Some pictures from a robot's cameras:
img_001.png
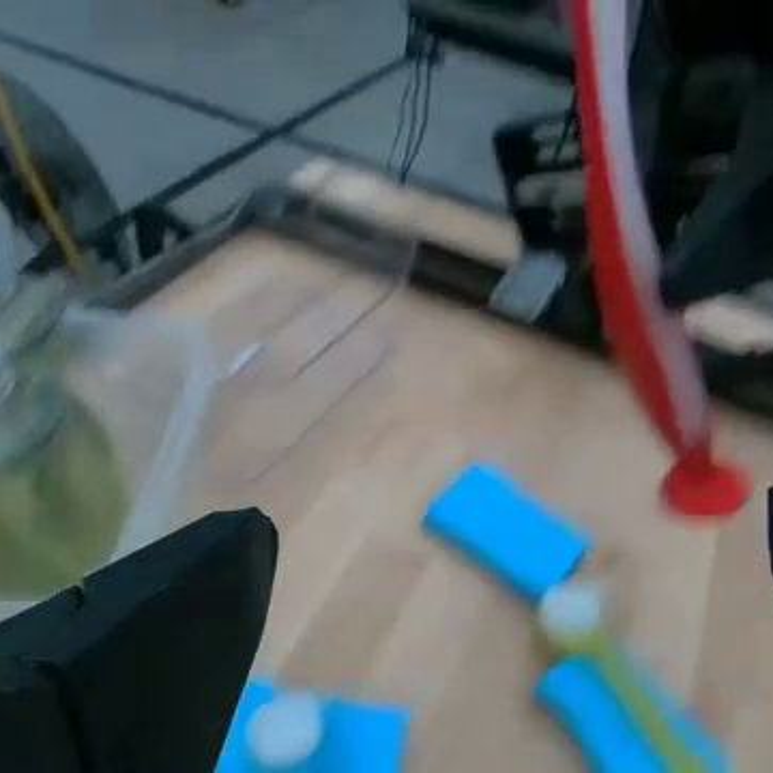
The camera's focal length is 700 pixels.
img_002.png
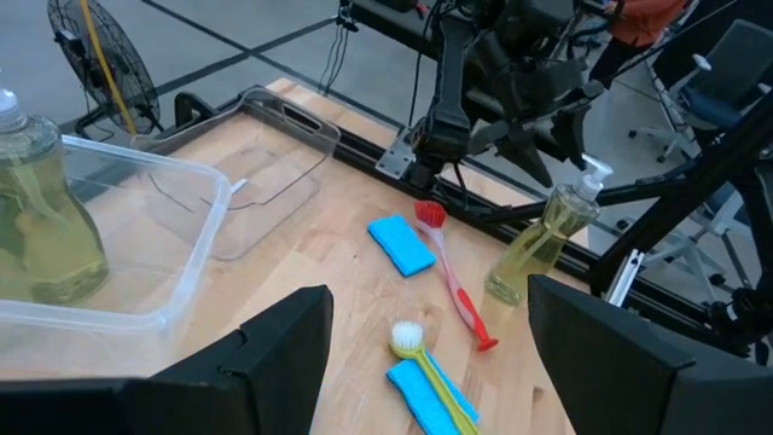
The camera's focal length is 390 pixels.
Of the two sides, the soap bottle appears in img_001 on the left.
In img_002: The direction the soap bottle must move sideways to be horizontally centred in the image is left.
